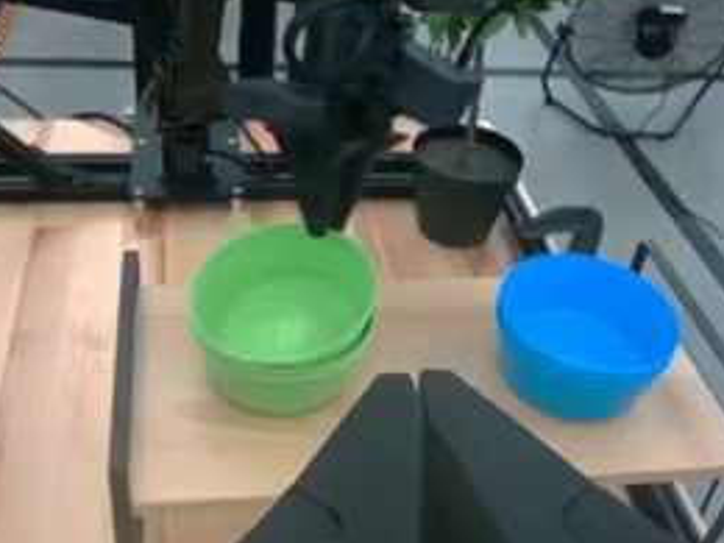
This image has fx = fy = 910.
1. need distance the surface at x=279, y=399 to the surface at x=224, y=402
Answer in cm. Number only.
4.4
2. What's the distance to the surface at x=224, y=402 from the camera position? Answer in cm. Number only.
57.8
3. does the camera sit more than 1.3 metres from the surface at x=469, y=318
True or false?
False.
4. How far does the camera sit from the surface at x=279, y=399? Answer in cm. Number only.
55.6
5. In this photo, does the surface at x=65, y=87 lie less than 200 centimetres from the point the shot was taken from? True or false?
False.
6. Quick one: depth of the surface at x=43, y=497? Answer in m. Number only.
0.676
